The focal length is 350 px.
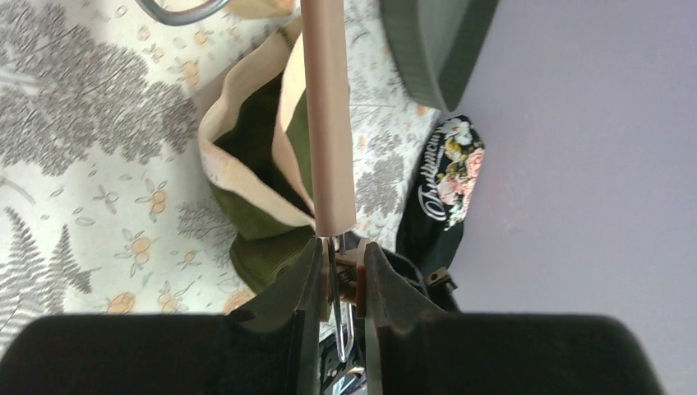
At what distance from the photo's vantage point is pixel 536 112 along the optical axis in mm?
677

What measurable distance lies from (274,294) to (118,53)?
211 mm

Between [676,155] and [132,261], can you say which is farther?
[676,155]

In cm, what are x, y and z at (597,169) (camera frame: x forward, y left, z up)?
(63.7, -45.1, 5.7)

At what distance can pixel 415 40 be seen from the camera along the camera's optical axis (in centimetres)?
43.2

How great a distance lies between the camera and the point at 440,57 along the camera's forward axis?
618 mm

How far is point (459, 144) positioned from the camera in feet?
2.181

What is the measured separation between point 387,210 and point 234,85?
364mm

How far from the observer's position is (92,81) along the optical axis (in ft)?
0.681

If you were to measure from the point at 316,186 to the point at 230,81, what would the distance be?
0.603ft

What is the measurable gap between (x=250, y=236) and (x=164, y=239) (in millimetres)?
63

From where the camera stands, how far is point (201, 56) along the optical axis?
0.261 metres

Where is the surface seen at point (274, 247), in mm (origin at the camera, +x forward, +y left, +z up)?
(272, 58, -36)

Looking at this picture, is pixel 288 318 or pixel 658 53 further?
pixel 658 53

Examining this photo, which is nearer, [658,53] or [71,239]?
[71,239]

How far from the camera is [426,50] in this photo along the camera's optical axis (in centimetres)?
43.7

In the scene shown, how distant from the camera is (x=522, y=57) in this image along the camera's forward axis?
0.678m

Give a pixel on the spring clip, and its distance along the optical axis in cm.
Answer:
[336,298], 12.8 cm

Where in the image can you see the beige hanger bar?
(329, 123)

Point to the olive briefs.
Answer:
(255,173)
